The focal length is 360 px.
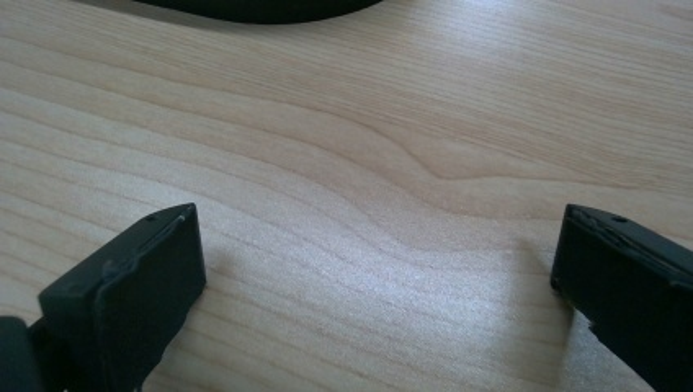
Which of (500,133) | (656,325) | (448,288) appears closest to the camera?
(656,325)

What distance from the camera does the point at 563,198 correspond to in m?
0.107

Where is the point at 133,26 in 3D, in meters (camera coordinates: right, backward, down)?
(-0.085, -0.141, -0.068)

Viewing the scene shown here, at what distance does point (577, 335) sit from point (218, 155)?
11.5 cm

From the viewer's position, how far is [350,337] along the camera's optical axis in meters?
0.091

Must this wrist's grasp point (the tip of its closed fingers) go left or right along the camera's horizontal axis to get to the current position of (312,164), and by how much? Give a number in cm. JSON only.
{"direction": "left", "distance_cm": 1.9}

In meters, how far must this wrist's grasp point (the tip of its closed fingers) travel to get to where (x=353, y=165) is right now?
0.017

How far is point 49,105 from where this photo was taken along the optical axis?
0.124m

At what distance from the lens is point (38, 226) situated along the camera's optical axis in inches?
4.11

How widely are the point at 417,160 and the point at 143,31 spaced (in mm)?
120

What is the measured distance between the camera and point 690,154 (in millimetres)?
115

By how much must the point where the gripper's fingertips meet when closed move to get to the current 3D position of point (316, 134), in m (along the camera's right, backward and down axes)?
(-0.019, -0.006, -0.027)

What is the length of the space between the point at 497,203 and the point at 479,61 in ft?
0.193

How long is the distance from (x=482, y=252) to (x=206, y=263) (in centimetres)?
7.8

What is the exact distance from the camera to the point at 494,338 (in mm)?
90

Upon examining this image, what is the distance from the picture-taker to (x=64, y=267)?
9.9 cm

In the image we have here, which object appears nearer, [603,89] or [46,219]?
[46,219]

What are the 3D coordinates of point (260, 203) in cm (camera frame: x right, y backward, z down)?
(-2.6, -10.7, 0.2)

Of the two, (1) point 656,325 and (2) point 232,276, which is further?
(2) point 232,276

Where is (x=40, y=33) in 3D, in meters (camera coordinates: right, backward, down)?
(-0.121, -0.140, -0.064)

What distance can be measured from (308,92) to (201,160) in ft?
0.142

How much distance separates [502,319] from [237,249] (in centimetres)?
7.4

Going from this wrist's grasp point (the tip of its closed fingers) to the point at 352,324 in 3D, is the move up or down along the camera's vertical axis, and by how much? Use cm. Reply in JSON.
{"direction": "down", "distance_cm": 2.7}

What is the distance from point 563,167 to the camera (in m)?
0.112

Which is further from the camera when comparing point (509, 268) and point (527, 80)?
point (527, 80)

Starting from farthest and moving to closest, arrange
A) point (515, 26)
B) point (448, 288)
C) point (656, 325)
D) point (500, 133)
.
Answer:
point (515, 26) → point (500, 133) → point (448, 288) → point (656, 325)

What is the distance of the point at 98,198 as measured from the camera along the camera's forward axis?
108mm
